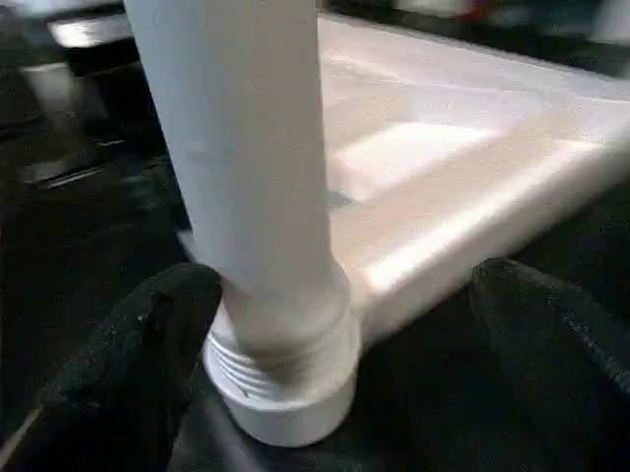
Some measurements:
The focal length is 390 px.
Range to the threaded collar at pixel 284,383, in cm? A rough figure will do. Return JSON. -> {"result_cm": 12}
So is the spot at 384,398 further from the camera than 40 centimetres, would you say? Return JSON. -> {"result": false}
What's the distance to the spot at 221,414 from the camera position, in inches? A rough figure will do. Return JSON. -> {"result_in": 6}
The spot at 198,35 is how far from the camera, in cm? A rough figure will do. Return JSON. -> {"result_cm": 8}
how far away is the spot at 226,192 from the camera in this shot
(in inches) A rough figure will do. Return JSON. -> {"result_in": 4}
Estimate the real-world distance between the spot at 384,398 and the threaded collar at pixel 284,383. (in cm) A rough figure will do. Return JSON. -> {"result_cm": 6}
